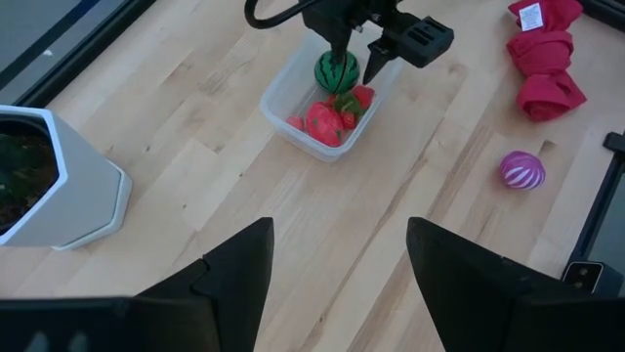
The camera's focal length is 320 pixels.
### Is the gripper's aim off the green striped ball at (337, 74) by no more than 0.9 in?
No

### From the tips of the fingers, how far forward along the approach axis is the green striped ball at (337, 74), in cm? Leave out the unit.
33.9

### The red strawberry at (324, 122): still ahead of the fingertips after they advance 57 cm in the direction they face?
No

